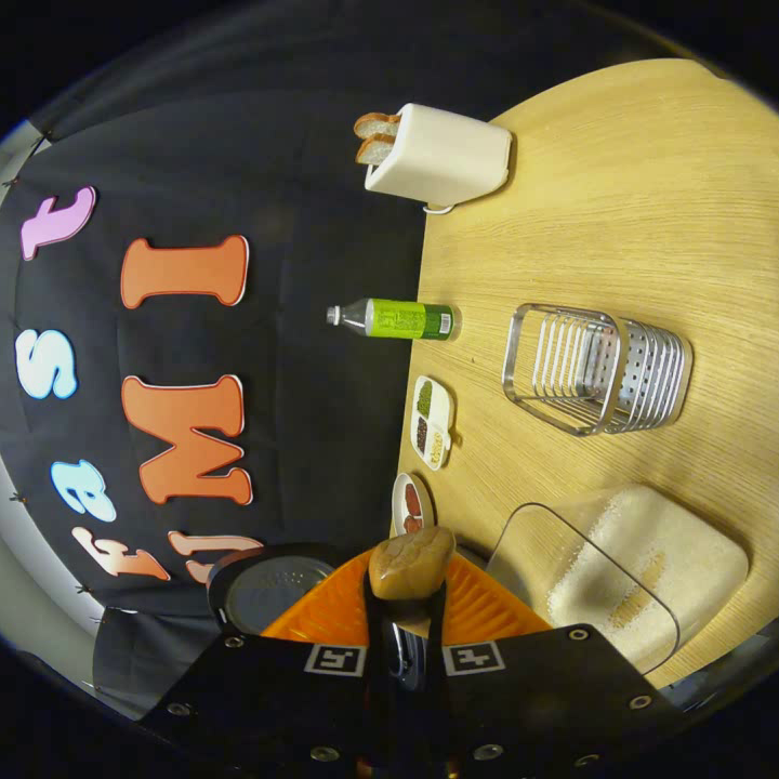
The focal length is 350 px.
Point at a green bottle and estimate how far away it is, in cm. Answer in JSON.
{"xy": [397, 319], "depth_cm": 51.2}
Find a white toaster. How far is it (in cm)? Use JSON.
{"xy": [440, 158], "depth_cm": 32.4}
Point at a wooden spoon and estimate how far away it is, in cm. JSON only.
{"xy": [410, 564], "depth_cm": 9.9}
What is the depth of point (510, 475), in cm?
42.1
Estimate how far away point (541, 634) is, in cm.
6.3
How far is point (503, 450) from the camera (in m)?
0.441
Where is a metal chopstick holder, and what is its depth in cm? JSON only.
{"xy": [597, 367], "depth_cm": 24.8}
